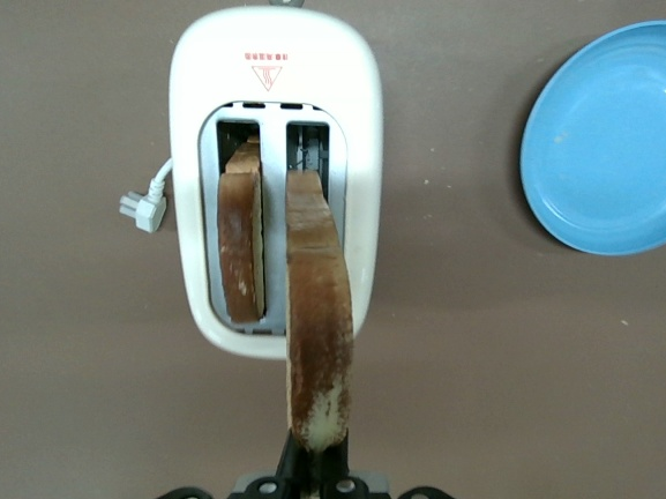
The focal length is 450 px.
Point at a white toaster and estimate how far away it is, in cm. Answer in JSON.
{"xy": [193, 139], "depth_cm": 26.3}
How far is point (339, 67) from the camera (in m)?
0.250
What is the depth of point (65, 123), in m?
0.414
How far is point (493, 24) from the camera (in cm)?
38.3
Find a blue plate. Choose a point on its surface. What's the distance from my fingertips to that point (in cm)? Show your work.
Where the fingertips would meet: pixel (317, 451), depth ≈ 16.4 cm
Blue plate: pixel (625, 139), depth ≈ 40.7 cm
Ahead = object depth - fingertip depth = 40.7 - 16.4 = 24.3 cm
Right of the fingertips ≈ 26.7 cm
Down from the fingertips ≈ -19.3 cm
Distance = √(ahead² + right² + down²) = √(24.3² + 26.7² + (-19.3)²) = 40.9 cm
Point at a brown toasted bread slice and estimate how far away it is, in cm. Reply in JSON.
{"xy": [319, 312], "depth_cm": 12.2}
